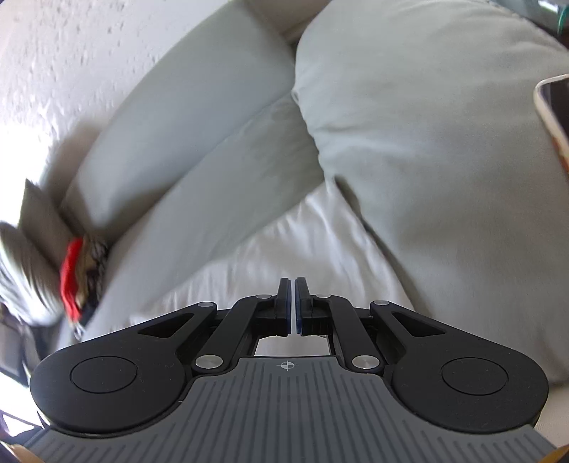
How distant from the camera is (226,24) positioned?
1.204 feet

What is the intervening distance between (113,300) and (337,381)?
0.60m

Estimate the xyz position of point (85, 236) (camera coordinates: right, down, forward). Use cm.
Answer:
(-65.1, 1.8, 65.6)

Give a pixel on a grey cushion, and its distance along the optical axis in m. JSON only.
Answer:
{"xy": [445, 141], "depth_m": 0.139}

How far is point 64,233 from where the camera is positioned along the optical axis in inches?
27.31

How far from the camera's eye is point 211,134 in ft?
1.59

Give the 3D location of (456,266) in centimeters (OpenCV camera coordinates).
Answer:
(9.7, 2.1, 12.7)

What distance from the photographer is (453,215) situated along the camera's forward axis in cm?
13.2

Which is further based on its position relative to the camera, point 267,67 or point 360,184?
point 267,67

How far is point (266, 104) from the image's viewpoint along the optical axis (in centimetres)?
44.1

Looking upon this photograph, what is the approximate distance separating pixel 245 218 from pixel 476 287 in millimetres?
269

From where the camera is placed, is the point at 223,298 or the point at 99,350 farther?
the point at 223,298

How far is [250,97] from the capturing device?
0.44m

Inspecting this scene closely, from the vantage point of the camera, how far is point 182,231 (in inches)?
16.38

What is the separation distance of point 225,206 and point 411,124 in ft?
0.91

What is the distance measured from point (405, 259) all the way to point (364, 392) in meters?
0.12

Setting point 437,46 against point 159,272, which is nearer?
point 437,46

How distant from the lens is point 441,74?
0.481 ft
